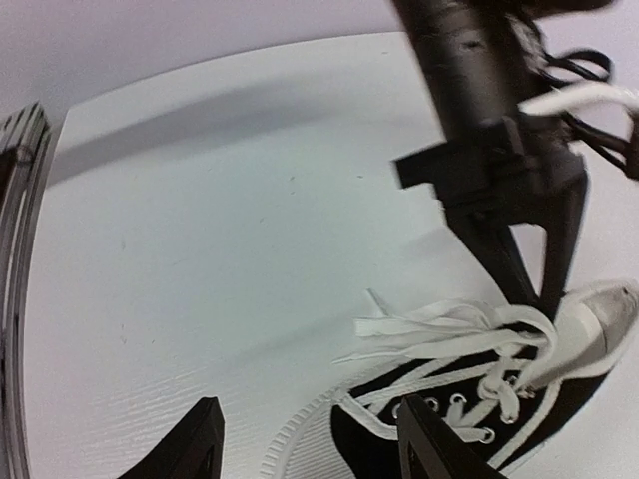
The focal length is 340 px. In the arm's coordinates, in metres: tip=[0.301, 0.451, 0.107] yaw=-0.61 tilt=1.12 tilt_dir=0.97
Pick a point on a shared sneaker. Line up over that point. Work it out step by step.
Shared sneaker: pixel (506, 374)
Going straight down, the gripper lands at: (314, 435)
Error right in the picture ≈ 0.095 m
Error up in the picture ≈ 0.018 m
Picture right, in the arm's axes = (cos(yaw), sin(yaw)) = (cos(-0.61), sin(-0.61)) = (0.820, -0.573)
Picture up, in the arm's axes = (-sin(yaw), cos(yaw)) = (0.573, 0.820)
Move = error right × picture right + error up × picture up = 0.095 × (0.820, -0.573) + 0.018 × (0.573, 0.820) = (0.088, -0.040) m
Target = tip + move = (0.301, 0.451) + (0.088, -0.040) = (0.389, 0.411) m
Distance to move = √(0.088² + (-0.040)²) = 0.097 m
Lined up before moving (within 0.02 m)? 0.097 ≥ 0.02, so no
